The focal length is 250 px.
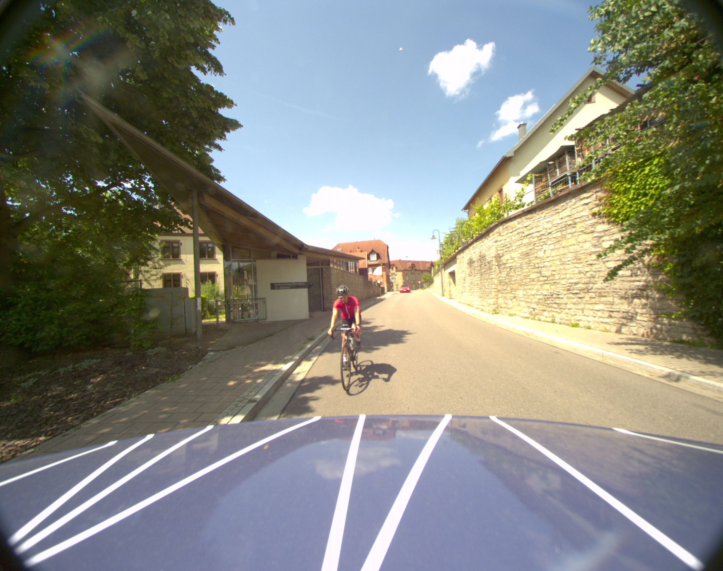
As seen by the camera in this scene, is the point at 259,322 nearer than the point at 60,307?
No

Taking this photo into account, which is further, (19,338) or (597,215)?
(597,215)

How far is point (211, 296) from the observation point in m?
17.7

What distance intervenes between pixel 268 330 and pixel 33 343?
5.52 m

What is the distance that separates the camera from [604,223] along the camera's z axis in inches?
261

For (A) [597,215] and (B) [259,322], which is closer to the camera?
(A) [597,215]

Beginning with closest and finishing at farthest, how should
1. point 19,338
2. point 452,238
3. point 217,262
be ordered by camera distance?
point 19,338 < point 452,238 < point 217,262

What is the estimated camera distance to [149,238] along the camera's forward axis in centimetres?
899

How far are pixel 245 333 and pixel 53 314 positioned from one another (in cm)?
453

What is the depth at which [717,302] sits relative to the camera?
4.44 m

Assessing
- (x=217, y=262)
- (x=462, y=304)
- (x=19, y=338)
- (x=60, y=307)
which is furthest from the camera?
(x=217, y=262)

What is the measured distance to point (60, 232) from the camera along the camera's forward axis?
835 cm

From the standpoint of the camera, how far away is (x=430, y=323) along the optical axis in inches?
428

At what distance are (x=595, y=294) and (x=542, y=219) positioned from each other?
3.01m

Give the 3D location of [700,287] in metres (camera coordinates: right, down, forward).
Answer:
(6.22, -0.02, 4.67)

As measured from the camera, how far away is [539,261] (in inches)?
343

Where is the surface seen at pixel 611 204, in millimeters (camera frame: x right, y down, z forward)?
(6220, -2105, 6362)

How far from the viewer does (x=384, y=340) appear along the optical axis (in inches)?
310

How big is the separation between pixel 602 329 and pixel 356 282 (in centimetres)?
1735

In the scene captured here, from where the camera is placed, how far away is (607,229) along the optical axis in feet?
21.4

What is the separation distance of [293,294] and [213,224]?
474 cm

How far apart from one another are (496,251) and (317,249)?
8223 mm

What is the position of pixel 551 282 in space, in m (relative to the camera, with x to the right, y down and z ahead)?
(6.14, -0.18, 8.29)
